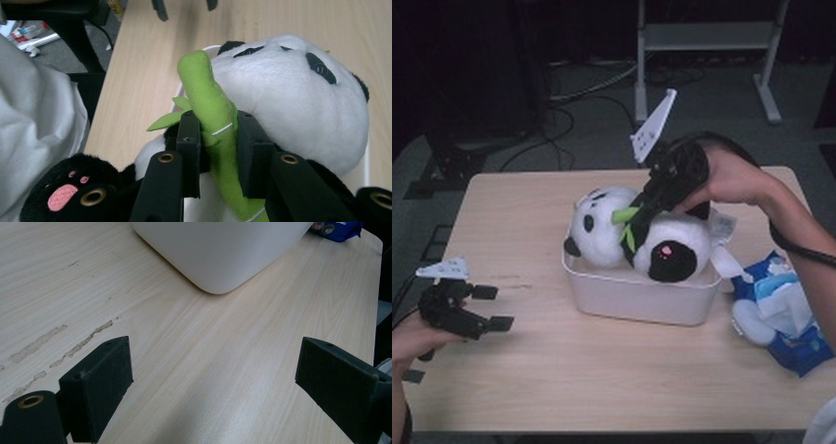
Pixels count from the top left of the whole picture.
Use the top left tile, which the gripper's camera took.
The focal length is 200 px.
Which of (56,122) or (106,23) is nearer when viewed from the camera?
(56,122)

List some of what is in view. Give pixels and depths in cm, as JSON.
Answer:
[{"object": "bamboo stick", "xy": [213, 115], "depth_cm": 9.3}]

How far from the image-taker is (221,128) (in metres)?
0.094

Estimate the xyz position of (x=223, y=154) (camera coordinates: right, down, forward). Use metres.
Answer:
(0.013, 0.020, 0.095)

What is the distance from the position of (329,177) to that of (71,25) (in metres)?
0.572

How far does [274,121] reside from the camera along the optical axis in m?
0.107

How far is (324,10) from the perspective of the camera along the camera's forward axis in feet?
1.320

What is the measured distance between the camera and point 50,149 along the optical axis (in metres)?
0.396

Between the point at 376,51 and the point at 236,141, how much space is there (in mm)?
430

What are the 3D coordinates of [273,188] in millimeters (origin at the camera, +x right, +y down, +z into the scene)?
(28, 28, 71)

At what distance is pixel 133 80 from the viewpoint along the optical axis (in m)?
0.388

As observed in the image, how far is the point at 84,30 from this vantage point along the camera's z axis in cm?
51.6

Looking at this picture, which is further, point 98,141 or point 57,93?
point 57,93

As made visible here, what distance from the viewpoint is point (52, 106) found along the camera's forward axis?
1.386ft

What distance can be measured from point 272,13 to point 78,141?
49.4 cm

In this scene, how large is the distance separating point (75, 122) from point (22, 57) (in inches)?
6.49

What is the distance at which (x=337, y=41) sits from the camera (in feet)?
1.245

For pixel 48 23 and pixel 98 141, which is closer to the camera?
pixel 98 141
